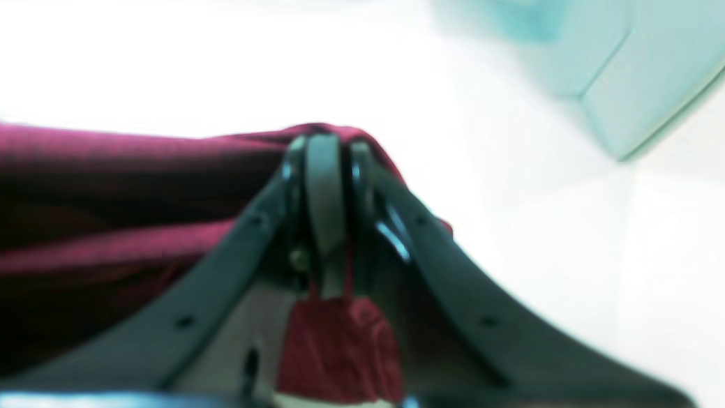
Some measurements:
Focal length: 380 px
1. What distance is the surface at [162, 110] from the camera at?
0.365 metres
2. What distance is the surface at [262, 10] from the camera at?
0.469 metres
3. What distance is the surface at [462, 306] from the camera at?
0.062 metres
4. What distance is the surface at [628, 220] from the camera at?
0.392 metres
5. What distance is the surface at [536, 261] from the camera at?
0.350 metres
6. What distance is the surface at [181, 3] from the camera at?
0.452 metres
